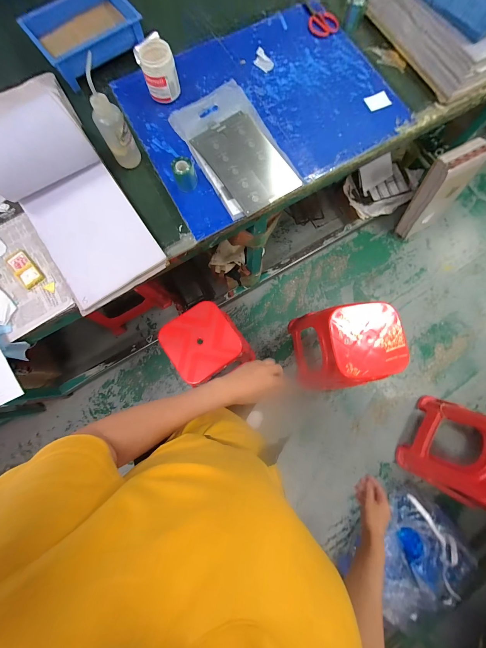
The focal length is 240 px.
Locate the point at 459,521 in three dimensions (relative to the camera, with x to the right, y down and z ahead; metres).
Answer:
(1.115, 1.013, 1.201)

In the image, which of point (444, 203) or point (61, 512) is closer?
point (61, 512)

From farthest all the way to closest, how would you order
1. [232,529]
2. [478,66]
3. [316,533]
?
[316,533] → [478,66] → [232,529]

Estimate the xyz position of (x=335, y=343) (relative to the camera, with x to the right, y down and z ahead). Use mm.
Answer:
(366, 78, 948)

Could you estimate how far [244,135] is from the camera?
0.746m

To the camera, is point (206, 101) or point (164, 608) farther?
point (206, 101)

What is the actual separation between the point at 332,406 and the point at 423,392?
0.528 meters

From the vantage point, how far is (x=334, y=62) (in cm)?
82.3

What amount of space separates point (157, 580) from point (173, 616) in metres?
0.018

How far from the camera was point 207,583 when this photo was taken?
14.3cm

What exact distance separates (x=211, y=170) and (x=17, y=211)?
595 mm

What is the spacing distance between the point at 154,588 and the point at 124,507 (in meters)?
0.046

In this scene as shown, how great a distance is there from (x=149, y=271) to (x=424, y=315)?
5.087 feet

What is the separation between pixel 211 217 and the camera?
0.719 m

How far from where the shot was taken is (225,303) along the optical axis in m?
1.459

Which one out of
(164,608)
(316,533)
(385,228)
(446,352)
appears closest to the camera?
(164,608)

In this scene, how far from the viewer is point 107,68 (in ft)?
2.674

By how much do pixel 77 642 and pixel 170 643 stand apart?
4.6 centimetres

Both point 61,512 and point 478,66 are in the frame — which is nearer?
point 61,512

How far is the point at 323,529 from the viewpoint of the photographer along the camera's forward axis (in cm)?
118.4

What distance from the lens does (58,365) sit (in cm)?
137.8

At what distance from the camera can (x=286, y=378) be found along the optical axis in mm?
1362

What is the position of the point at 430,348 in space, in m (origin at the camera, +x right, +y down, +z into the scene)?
(1.089, 0.146, 1.379)
